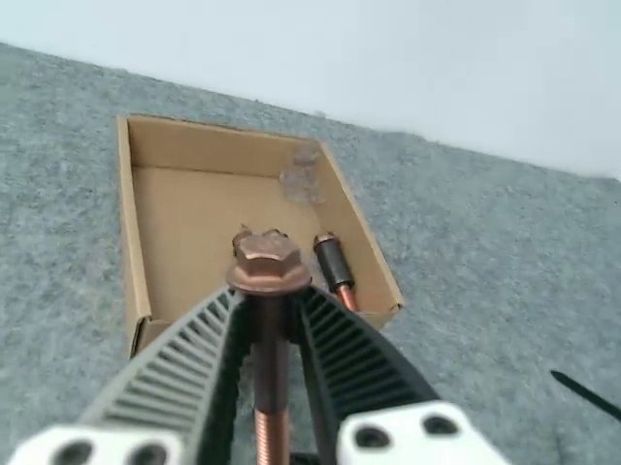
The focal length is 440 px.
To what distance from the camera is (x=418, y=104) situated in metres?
0.56

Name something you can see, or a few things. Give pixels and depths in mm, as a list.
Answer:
- copper bolt [265, 269]: 117 mm

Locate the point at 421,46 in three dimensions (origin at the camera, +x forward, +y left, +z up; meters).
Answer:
(0.500, -0.134, 0.210)

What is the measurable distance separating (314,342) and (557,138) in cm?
66.7

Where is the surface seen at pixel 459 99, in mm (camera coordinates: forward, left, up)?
(563, -199, 168)

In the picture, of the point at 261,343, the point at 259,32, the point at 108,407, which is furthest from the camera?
the point at 259,32

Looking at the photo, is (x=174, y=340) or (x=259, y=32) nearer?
(x=174, y=340)

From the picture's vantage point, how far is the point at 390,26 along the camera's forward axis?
0.48 metres

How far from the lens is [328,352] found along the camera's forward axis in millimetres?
98

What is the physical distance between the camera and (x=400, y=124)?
581mm

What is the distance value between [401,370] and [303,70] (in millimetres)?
467

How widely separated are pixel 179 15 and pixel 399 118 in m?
0.29

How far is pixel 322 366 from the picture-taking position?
0.09 metres

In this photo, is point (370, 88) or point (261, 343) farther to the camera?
point (370, 88)

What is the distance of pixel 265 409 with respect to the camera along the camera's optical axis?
0.14 m

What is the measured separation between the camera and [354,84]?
0.53 metres

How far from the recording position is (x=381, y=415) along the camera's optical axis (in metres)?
0.07
